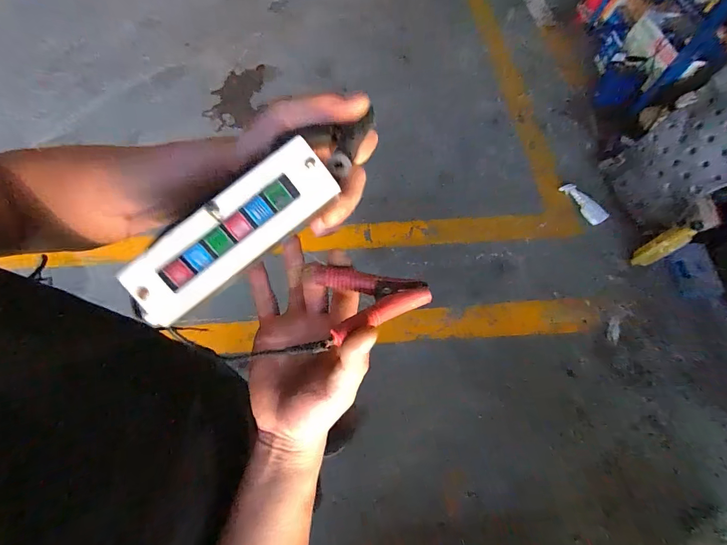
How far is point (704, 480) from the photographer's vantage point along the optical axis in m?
1.311

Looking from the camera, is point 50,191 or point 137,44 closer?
point 50,191

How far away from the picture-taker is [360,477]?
130.1 cm

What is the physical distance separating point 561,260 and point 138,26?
268.5 cm

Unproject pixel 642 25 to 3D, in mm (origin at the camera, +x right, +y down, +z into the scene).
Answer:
(1487, -1316, 1900)

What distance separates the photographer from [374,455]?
1368 mm

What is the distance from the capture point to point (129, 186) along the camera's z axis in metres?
0.310

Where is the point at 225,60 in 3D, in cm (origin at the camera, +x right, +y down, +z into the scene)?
(-83.2, -127.7, 214.6)

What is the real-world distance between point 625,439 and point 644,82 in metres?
1.801

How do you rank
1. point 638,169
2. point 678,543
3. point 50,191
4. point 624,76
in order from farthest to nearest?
point 624,76
point 638,169
point 678,543
point 50,191

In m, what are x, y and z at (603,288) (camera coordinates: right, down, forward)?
(1.082, 0.074, 1.612)

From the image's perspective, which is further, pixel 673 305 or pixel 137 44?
pixel 137 44

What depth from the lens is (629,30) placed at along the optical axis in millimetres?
1956

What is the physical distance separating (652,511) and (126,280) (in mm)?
1751

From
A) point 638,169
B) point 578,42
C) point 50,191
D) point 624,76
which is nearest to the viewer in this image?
point 50,191

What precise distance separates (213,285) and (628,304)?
180.1 centimetres

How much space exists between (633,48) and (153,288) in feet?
8.705

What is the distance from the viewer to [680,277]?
59.34 inches

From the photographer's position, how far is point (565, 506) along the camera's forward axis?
4.143ft

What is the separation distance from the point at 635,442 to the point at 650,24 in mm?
2059

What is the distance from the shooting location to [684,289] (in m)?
1.473

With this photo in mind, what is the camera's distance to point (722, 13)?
157.1 centimetres

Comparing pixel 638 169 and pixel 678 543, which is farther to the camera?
pixel 638 169
